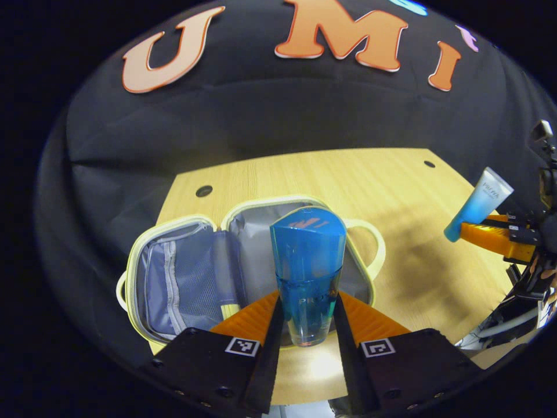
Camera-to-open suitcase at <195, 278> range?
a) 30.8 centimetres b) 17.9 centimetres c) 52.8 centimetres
a) 30.8 centimetres

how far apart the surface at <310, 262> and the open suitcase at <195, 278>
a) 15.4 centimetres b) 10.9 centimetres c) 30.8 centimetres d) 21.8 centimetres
c) 30.8 centimetres

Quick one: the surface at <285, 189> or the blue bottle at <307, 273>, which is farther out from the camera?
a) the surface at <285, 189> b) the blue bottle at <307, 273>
a) the surface at <285, 189>

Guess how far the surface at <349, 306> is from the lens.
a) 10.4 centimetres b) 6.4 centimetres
a) 10.4 centimetres

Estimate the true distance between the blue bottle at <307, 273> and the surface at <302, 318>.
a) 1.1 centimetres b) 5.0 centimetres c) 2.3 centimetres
b) 5.0 centimetres

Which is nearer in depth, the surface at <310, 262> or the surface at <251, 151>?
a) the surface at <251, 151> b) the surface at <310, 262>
b) the surface at <310, 262>

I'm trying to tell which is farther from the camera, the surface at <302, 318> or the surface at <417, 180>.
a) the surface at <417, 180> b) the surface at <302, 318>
a) the surface at <417, 180>

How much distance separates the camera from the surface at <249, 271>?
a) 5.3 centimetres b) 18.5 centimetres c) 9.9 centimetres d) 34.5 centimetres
d) 34.5 centimetres

